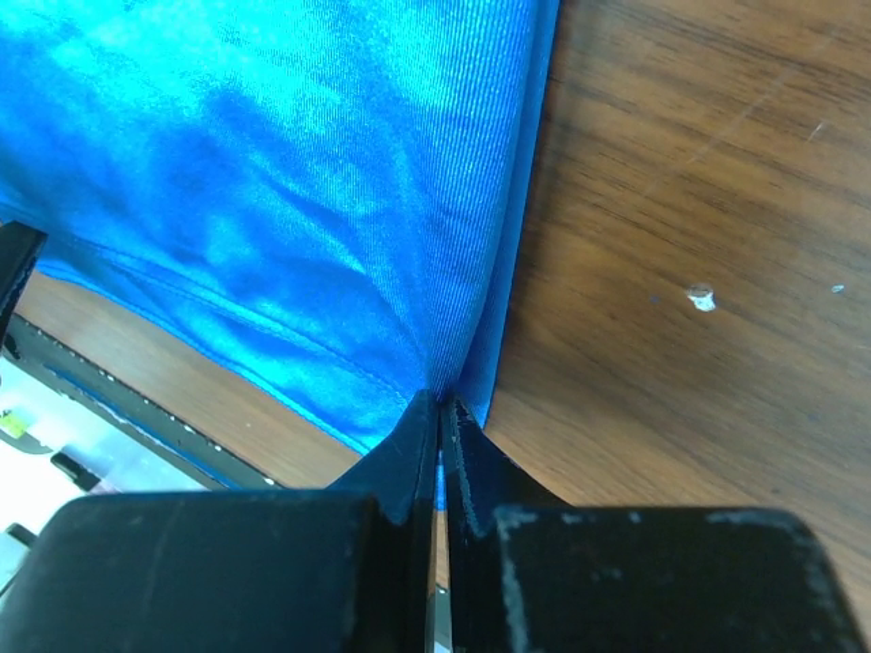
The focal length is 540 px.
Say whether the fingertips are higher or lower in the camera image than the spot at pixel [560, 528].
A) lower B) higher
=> B) higher
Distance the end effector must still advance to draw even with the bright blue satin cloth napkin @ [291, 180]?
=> 0.03 m
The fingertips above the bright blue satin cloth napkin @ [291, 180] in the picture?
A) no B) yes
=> A) no
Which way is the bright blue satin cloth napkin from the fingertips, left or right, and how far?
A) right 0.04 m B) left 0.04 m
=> B) left 0.04 m
